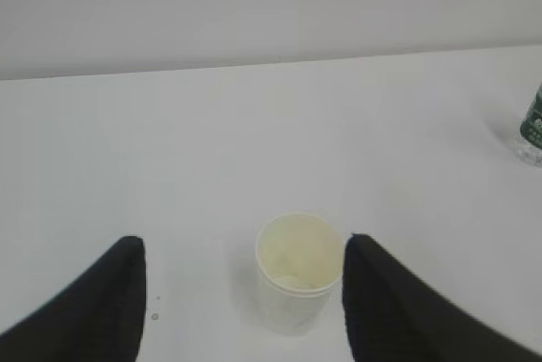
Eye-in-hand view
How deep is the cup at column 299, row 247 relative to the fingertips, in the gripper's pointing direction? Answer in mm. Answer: 254 mm
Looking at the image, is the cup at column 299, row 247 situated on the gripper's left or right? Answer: right
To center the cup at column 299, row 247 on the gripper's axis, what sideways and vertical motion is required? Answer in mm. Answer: 51 mm right; 159 mm down
